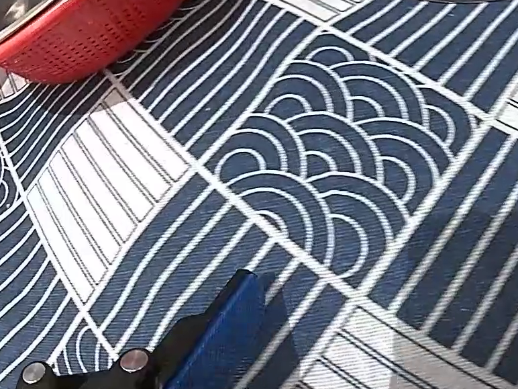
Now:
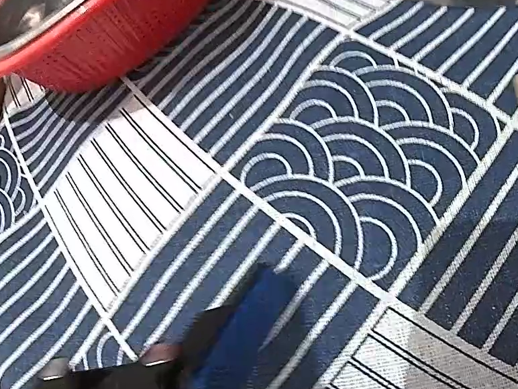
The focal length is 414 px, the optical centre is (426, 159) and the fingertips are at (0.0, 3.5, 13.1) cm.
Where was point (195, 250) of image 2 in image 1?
[167, 243]
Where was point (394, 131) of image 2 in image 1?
[367, 126]
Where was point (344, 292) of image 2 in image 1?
[314, 290]
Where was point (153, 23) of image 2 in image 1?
[135, 15]
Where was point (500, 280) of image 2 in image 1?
[471, 280]
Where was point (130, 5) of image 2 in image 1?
out of view
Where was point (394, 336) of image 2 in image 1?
[363, 335]
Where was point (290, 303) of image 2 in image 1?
[262, 301]
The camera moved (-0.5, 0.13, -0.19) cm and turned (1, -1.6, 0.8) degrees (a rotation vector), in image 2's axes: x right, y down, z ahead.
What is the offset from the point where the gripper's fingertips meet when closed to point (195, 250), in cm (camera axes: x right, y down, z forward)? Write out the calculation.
Same point in image 1: (167, 243)
Lens distortion: too large to triangulate
Depth ≈ 12.3 cm
Right of the camera ≈ -7.9 cm
Down from the camera ≈ 3.1 cm
Offset = (right, down, depth) - fingertips = (-7.9, 3.1, 12.3) - (0.0, 3.5, 13.1) = (-7.9, -0.4, -0.8) cm
Between the fingers? no
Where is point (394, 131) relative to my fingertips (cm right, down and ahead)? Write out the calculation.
Same point in image 1: (367, 126)
Lens distortion: small
Without the rotation = (367, 126) rotated by (-1, 1.6, -0.8) degrees = (378, 134)
Parallax in x = 378 - 394 = -16 px
Pixels from centre = 378 - 426 = -48 px
Depth = (focal length * move right - pixels from centre * move ahead) / parallax = (414 * (-0.5) - (-48) * (-0.19)) / (-16) = (-207 - 9.12) / (-16) = -216.12 / (-16) = 13.5 cm
Right of the camera = (x - centre x) * depth / focal length = (394 - 426) * 13.5 / 414 = -1.0 cm
Down from the camera = (y - centre y) * depth / focal length = (131 - 159) * 13.5 / 414 = -0.9 cm
Offset = (right, down, depth) - fingertips = (-1.0, -0.9, 13.5) - (0.0, 3.5, 13.1) = (-1.0, -4.4, 0.4) cm
Between the fingers? no
